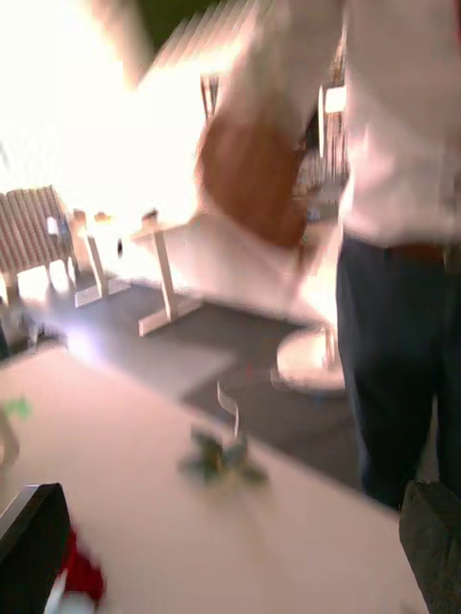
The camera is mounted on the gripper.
Input: What's the length of the vector from the point at <162, 100> to the point at <321, 273>?
A. 0.74 meters
B. 1.60 meters
Output: B
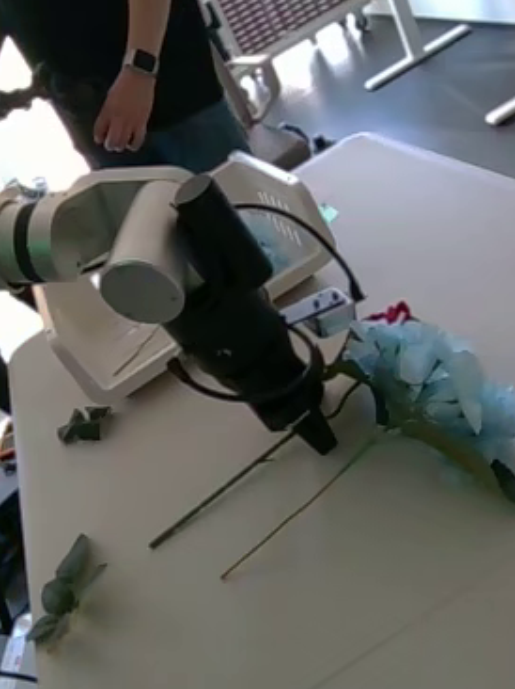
Input: What's the length of the vector from the point at <316, 0> to the point at <109, 142>?
A. 6.44 meters
B. 10.88 meters
C. 3.82 meters
Output: C
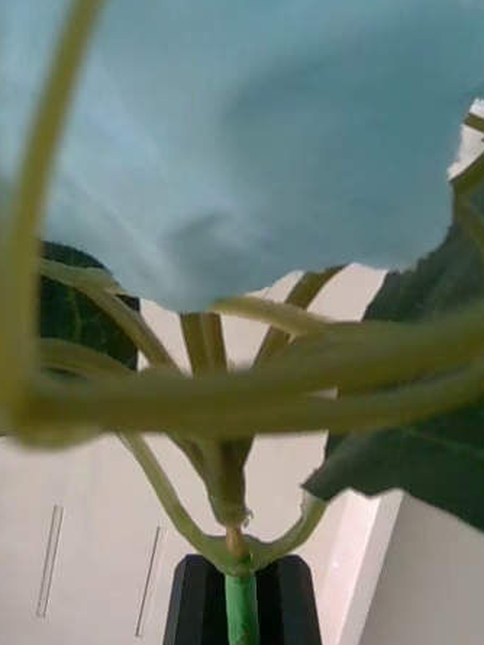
Input: What's the length of the vector from the point at <89, 563> to the point at <96, 471>?
A. 0.04 meters
B. 0.06 meters
Output: B
